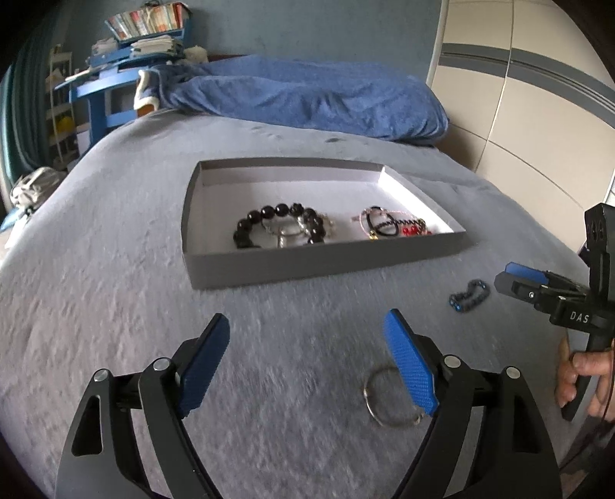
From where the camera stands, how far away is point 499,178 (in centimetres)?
104.3

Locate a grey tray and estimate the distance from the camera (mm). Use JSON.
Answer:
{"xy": [327, 265], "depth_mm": 186}

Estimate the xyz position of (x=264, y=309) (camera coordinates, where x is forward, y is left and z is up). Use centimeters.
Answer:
(16.1, 3.0, -3.9)

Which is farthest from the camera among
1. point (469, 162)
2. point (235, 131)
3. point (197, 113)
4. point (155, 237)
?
point (469, 162)

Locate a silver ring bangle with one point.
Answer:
(375, 399)

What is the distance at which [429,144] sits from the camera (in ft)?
3.016

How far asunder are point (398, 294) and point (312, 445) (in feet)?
0.460

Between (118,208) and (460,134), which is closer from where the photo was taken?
(118,208)

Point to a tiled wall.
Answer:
(538, 134)

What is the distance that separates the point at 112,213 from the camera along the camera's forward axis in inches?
8.29

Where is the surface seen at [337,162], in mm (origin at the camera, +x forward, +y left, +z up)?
(337, -45, 137)

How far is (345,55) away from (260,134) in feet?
4.737

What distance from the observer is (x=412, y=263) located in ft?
0.751

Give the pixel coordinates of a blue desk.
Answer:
(104, 88)

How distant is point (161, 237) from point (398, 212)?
0.295 metres

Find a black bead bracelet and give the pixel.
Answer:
(246, 230)

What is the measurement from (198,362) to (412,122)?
3.525ft

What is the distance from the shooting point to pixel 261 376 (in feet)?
0.401

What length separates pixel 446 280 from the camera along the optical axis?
21.7cm

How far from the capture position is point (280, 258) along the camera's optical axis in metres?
0.164

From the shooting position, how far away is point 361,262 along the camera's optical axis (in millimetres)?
199

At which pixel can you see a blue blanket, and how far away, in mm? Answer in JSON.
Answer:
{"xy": [308, 96], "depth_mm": 802}

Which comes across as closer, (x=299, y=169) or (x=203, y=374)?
(x=203, y=374)
